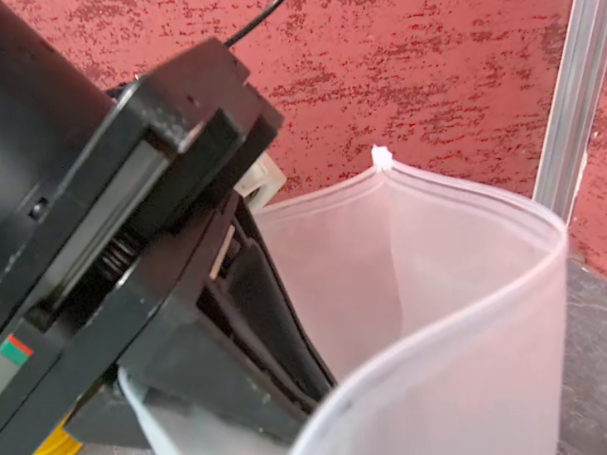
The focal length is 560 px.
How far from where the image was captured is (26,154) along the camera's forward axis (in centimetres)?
10.7

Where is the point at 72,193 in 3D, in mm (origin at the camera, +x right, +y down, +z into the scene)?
(-41, -5, 98)

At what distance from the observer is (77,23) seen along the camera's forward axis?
17.31 inches

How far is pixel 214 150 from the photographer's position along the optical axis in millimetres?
118

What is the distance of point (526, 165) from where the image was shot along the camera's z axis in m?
0.666

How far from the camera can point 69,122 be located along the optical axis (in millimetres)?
114

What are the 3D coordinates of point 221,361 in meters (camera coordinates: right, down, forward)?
(-0.017, 0.027, 0.115)

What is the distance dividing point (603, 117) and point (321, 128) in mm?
317

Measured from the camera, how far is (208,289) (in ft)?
0.392

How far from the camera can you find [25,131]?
108 mm

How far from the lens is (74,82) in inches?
4.82

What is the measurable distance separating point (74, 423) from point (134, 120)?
0.068 meters

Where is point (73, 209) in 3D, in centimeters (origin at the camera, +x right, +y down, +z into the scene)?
(-4.1, -0.3, 9.9)

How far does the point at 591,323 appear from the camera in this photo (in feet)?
1.766

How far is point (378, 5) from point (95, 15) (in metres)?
0.246

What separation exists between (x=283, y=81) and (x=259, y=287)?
0.387 meters
